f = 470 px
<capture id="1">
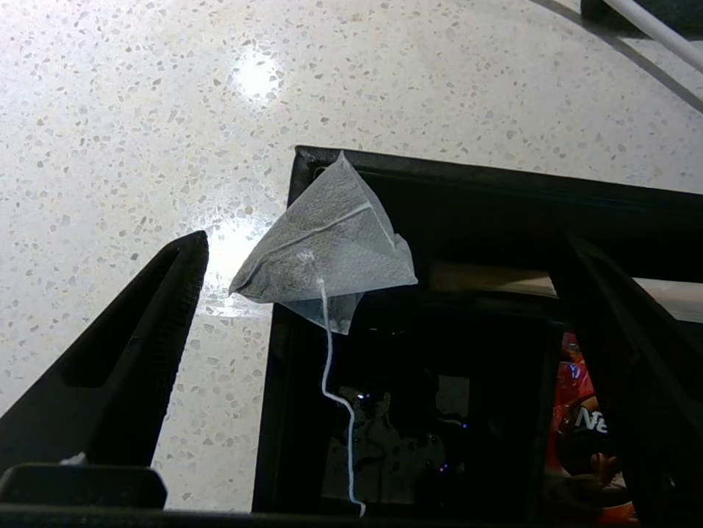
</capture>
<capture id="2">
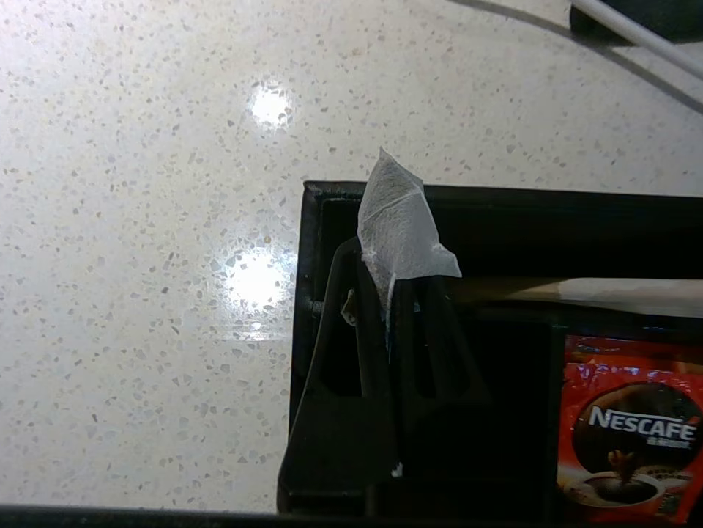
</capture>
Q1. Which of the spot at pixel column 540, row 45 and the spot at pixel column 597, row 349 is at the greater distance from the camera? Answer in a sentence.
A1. Looking at the spot at pixel column 540, row 45 and the spot at pixel column 597, row 349, the one further back is the spot at pixel column 540, row 45.

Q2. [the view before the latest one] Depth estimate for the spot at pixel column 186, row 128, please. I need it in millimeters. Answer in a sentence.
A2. The distance between the lens and the spot at pixel column 186, row 128 is 234 millimeters.

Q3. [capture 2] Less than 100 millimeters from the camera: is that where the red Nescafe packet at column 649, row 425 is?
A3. No

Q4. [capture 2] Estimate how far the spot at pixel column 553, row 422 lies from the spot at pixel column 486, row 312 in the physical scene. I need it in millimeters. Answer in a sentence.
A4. The actual distance between the spot at pixel column 486, row 312 and the spot at pixel column 553, row 422 is close to 39 millimeters.

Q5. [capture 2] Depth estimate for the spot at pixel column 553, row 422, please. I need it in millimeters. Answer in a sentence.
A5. The picture puts the spot at pixel column 553, row 422 at a depth of 147 millimeters.

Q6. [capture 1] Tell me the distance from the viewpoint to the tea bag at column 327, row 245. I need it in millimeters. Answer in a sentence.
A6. From the lens, the tea bag at column 327, row 245 is about 117 millimeters away.

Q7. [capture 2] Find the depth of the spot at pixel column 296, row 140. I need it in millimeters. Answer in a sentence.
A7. From the lens, the spot at pixel column 296, row 140 is about 257 millimeters away.

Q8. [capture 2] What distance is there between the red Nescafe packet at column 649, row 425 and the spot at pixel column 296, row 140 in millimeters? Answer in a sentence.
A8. A string stretched from the red Nescafe packet at column 649, row 425 to the spot at pixel column 296, row 140 would measure 205 millimeters.

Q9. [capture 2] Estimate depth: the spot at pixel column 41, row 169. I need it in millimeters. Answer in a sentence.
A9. From the lens, the spot at pixel column 41, row 169 is about 256 millimeters away.

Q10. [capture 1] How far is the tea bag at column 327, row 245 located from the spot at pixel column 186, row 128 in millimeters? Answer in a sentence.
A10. distance from the tea bag at column 327, row 245 to the spot at pixel column 186, row 128 is roughly 154 millimeters

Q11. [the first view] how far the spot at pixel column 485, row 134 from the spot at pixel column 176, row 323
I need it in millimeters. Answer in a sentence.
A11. The spot at pixel column 485, row 134 and the spot at pixel column 176, row 323 sit about 198 millimeters from each other.

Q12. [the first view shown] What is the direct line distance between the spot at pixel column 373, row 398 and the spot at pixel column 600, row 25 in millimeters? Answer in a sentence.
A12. The distance from the spot at pixel column 373, row 398 to the spot at pixel column 600, row 25 is 236 millimeters.

